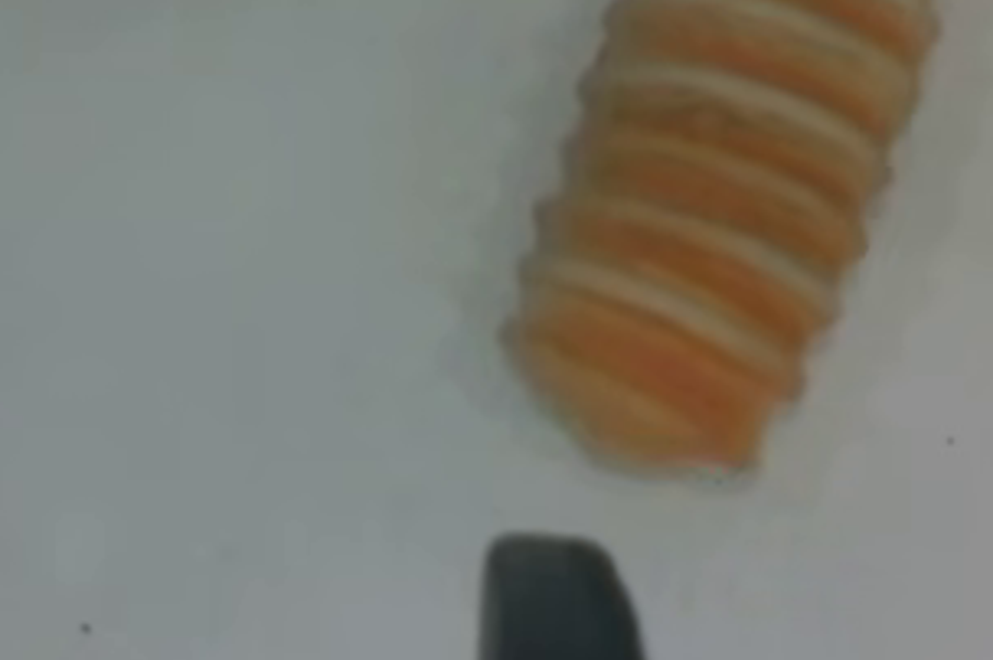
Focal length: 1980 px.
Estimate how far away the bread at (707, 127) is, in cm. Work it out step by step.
Real size ≈ 6.2 cm
Opposite edges: (582, 83), (881, 188)
Apparent size = √((881 − 582)² + (188 − 83)²) = 317 px
Depth = focal length × real size / apparent size = 1980 × 6.2 / 317 = 38.7 cm
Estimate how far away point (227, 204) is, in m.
0.449
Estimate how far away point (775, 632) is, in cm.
40.0
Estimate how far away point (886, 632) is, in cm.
39.7
